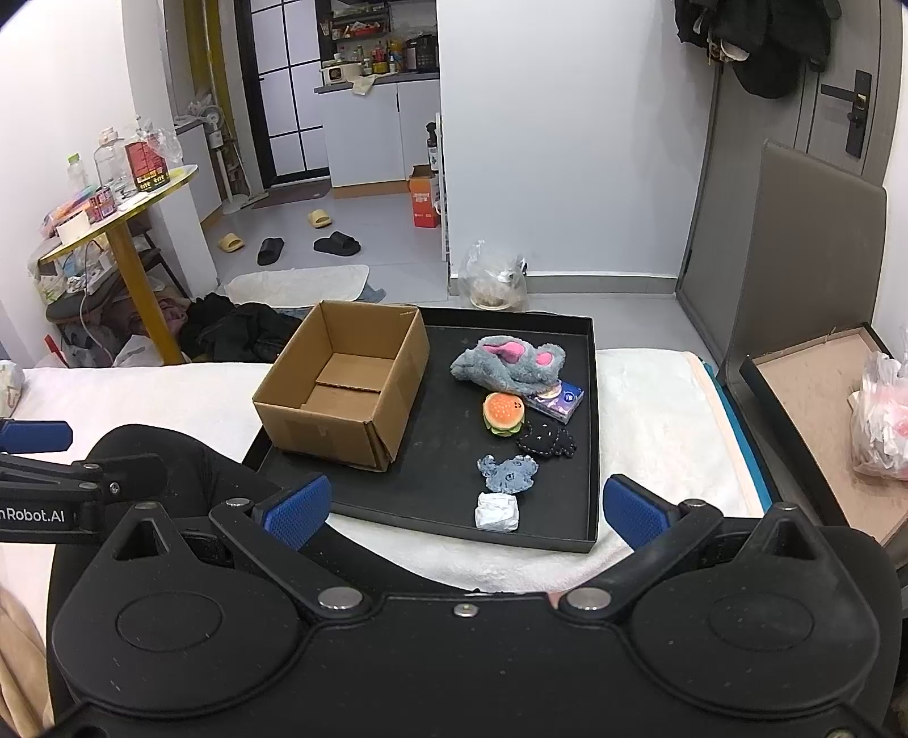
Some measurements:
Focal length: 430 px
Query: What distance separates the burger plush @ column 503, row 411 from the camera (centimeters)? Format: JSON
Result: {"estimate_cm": 49.5}
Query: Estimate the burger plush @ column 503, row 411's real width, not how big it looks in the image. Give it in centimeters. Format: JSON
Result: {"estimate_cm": 4.8}
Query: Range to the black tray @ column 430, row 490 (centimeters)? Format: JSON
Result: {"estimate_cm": 45.4}
